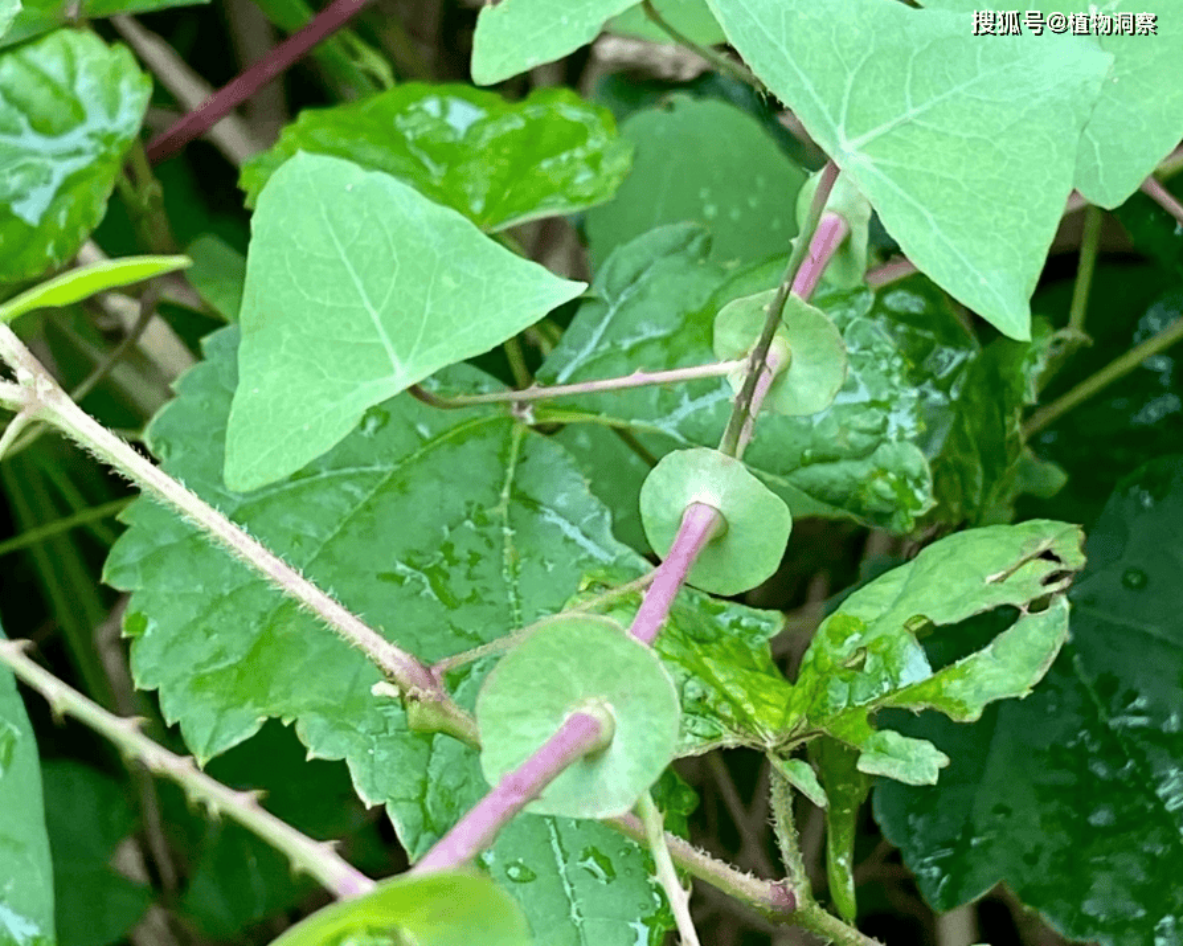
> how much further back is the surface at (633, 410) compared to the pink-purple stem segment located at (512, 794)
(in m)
0.112 m
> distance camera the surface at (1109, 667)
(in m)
0.298 m
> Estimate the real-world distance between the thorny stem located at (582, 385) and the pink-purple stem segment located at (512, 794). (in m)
0.085 m
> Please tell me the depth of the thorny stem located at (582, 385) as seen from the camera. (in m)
0.254 m
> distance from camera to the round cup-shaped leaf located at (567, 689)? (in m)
0.192 m
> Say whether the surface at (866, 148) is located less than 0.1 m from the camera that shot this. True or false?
false
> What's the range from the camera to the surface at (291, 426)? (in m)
0.228 m
